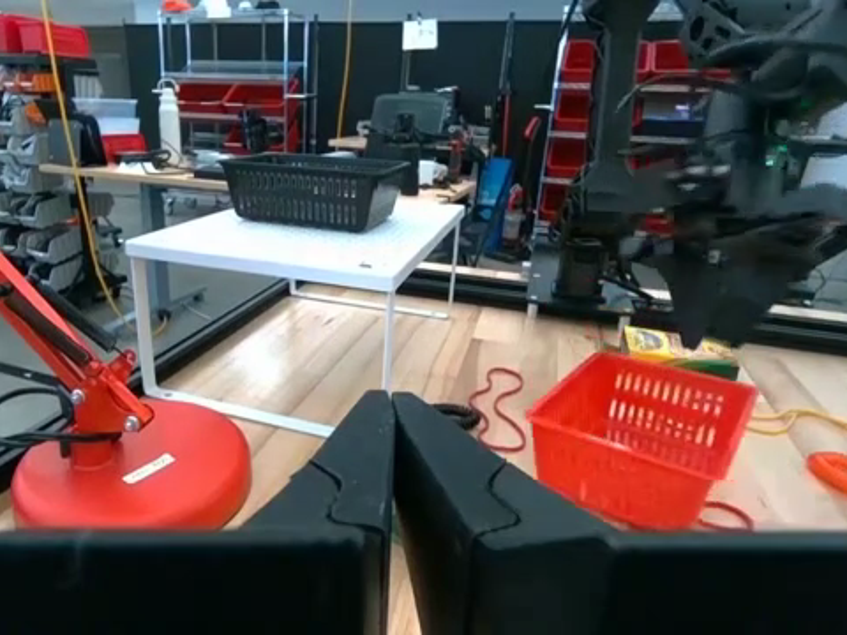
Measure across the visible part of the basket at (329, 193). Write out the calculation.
Real span ≈ 15.5 cm
Opposite edges: (230, 187), (397, 197)
Span in the image = √((397 - 230)² + (197 - 187)²) = 167 px
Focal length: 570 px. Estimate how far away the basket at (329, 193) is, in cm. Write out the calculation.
Depth = focal length · real span / span in the image = 570 · 15.5 / 167 = 52.9 cm
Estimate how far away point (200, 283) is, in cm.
309.1
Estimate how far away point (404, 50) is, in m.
4.08
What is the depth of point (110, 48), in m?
4.68
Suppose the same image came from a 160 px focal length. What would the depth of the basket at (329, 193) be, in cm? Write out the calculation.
Depth = focal length · real span / span in the image = 160 · 15.5 / 167 = 14.9 cm
